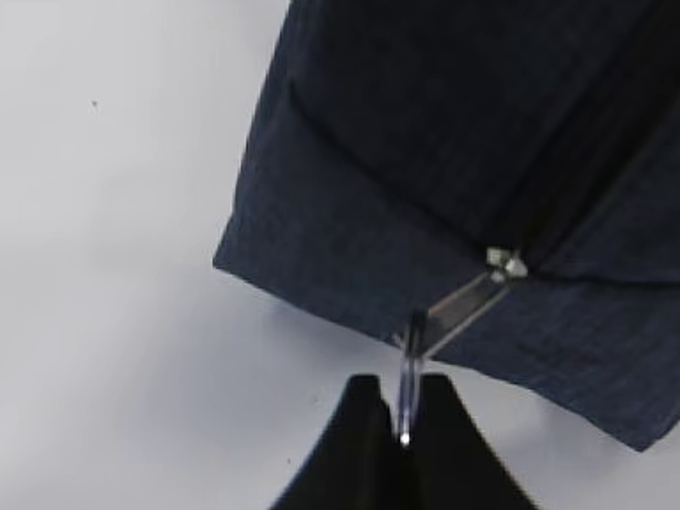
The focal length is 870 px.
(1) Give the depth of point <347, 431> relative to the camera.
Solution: 100 mm
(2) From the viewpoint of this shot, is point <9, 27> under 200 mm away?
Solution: nope
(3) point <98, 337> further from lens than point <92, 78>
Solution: nope
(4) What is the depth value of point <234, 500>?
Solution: 221 mm
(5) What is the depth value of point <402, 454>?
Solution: 103 mm
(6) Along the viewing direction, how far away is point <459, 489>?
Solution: 87 mm
